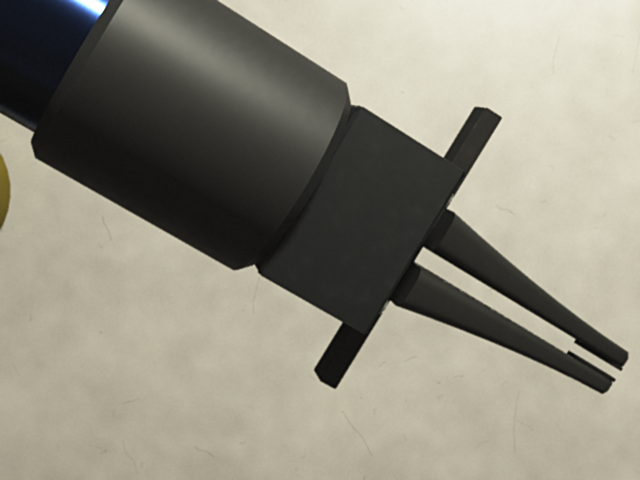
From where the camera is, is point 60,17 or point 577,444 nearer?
point 60,17

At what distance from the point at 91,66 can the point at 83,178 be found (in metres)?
0.034

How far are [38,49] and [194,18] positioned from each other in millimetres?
38

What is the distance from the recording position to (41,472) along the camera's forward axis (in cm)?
53.1

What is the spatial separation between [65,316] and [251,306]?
0.100 metres

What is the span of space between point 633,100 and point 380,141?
0.322 m

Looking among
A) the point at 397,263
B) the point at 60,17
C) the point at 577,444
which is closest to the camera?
the point at 60,17

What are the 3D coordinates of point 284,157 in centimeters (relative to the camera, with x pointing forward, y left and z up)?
(24.7, 0.9, 2.1)

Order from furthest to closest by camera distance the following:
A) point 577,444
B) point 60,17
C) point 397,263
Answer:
point 577,444 > point 397,263 > point 60,17

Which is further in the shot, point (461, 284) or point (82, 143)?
point (461, 284)

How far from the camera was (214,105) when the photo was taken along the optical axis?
24.2 cm

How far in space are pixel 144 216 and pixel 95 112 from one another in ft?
0.115

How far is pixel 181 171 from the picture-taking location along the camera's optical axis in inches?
9.66

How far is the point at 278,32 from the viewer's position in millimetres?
538

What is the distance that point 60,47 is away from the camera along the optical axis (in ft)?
0.783

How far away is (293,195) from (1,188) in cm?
31.1

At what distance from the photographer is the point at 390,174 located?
0.262 meters

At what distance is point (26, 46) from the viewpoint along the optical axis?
238 millimetres

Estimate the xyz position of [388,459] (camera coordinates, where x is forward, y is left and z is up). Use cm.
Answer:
(53.3, -3.7, -11.8)

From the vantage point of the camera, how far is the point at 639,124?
1.767ft

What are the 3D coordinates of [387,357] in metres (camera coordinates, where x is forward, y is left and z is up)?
(0.534, -0.036, -0.063)

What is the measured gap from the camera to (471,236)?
10.91 inches

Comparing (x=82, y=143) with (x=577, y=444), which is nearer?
(x=82, y=143)
